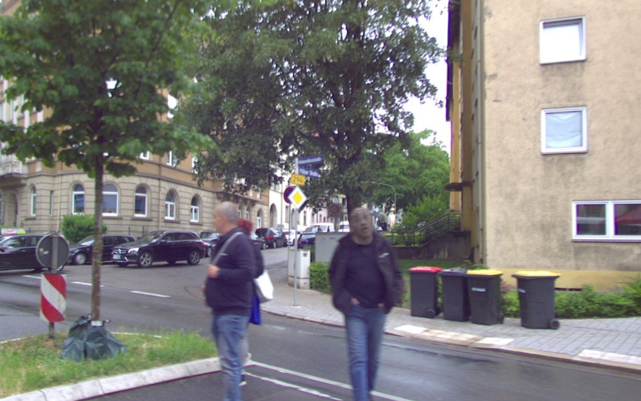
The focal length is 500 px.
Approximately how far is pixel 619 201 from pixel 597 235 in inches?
95.2

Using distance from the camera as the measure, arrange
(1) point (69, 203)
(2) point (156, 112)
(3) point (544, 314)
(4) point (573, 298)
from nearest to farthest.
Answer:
(2) point (156, 112)
(3) point (544, 314)
(4) point (573, 298)
(1) point (69, 203)

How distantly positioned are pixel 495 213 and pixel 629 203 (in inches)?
139

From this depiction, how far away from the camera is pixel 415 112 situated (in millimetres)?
16209

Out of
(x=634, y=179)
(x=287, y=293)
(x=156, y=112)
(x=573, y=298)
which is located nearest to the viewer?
(x=156, y=112)

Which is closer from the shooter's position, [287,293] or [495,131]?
[287,293]

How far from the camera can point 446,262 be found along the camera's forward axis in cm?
2284

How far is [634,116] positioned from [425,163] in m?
64.7

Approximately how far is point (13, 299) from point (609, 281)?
1615cm

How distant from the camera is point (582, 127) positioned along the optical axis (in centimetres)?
1619

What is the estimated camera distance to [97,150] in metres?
4.91

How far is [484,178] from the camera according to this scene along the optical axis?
17.8m

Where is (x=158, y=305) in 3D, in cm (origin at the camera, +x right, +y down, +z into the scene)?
(-387, 243, 1148)

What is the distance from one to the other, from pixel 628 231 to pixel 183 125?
18.2 metres

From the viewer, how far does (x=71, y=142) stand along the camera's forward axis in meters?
5.40

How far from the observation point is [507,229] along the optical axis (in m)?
16.3

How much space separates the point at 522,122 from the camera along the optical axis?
16463 mm

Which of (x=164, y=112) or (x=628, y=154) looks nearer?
(x=164, y=112)

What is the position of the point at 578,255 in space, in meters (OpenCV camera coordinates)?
(7.54, 1.62, 15.77)

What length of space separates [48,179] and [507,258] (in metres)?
27.1

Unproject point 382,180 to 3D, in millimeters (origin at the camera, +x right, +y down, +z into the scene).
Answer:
(1841, -578, 15693)

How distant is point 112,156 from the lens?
5252mm

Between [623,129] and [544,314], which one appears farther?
[623,129]
